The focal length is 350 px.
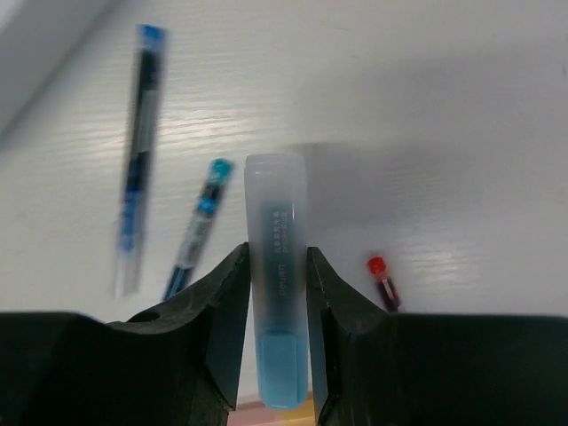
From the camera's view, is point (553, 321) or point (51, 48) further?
point (51, 48)

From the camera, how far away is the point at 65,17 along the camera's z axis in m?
0.144

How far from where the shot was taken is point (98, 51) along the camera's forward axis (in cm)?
16.7

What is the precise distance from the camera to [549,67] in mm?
166

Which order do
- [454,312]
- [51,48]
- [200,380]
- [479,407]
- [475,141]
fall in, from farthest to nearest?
[454,312] → [475,141] → [51,48] → [200,380] → [479,407]

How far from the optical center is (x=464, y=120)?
17.3 cm

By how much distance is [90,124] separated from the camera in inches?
6.89

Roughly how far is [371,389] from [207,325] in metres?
0.043

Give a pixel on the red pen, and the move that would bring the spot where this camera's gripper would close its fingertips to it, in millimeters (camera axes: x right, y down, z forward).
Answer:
[384, 280], offset (56, 19, 39)

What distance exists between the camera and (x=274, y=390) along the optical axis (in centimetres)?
15.8

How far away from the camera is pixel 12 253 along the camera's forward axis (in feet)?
0.632

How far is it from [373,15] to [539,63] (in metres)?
0.084

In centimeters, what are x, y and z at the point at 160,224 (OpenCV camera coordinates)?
(-7.1, 0.8, 18.8)

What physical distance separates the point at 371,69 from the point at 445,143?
53 millimetres

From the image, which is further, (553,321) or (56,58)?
(56,58)

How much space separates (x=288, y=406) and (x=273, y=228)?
0.084 meters

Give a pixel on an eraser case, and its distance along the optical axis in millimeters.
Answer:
(277, 266), 147 millimeters

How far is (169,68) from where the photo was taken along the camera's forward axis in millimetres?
168

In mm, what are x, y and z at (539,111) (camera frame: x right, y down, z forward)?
(123, -49, 171)
